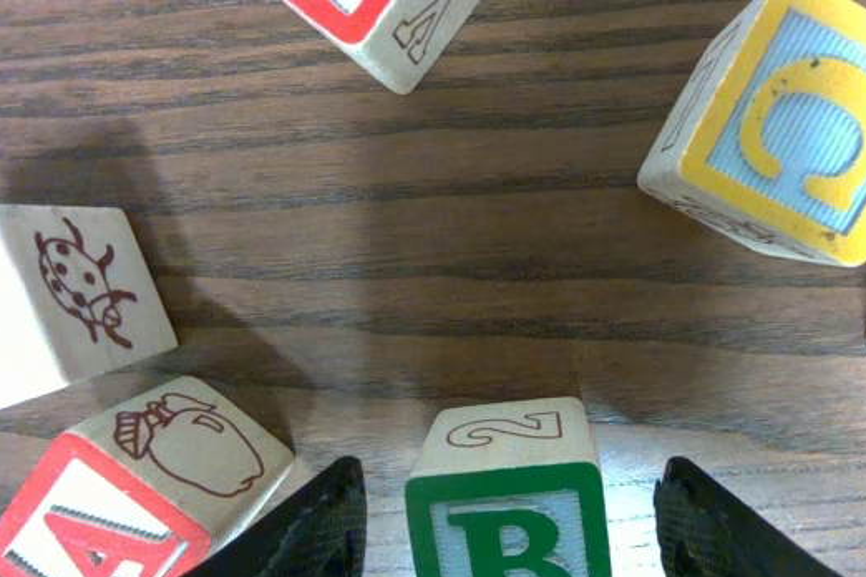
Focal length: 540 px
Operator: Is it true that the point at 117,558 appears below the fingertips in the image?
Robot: Yes.
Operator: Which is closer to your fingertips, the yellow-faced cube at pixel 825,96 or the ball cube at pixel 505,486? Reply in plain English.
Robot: Pretty sure it's the ball cube.
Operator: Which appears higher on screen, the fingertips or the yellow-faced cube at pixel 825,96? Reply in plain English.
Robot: In the photo, the yellow-faced cube at pixel 825,96 appears higher than the fingertips.
